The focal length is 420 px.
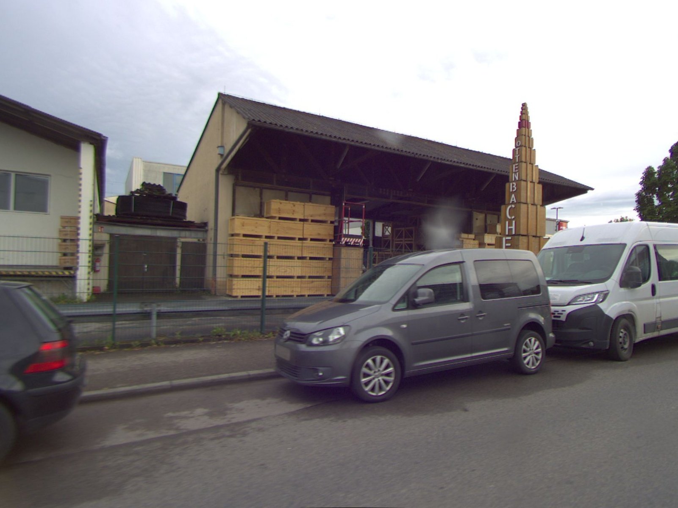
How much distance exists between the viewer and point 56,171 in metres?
14.4

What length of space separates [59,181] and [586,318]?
625 inches

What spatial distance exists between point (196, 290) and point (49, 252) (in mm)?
4938

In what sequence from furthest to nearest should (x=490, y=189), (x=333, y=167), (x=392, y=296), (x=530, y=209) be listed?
(x=490, y=189), (x=333, y=167), (x=530, y=209), (x=392, y=296)

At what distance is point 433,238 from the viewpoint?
94.0ft

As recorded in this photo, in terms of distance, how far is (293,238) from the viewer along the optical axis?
16328 mm

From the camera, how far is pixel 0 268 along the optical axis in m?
12.0

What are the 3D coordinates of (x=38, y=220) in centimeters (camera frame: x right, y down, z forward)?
(-987, -104, 1414)

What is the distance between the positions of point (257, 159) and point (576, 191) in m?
16.6

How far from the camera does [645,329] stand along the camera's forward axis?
738 cm

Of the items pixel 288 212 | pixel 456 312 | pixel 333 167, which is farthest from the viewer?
pixel 333 167

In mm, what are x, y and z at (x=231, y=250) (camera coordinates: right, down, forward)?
(-3836, -107, 15122)

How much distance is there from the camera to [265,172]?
1669 centimetres

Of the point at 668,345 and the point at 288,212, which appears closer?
the point at 668,345

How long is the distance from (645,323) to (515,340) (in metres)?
3.30

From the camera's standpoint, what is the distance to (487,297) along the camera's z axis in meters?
5.79

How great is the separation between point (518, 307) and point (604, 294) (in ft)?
7.10

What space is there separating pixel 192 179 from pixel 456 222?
59.5ft

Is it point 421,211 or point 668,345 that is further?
point 421,211

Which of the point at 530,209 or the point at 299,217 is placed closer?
the point at 530,209

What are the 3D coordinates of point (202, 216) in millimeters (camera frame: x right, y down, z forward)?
(-5763, -1515, 17918)

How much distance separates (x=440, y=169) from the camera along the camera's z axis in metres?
21.3

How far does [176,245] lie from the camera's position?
17.1m
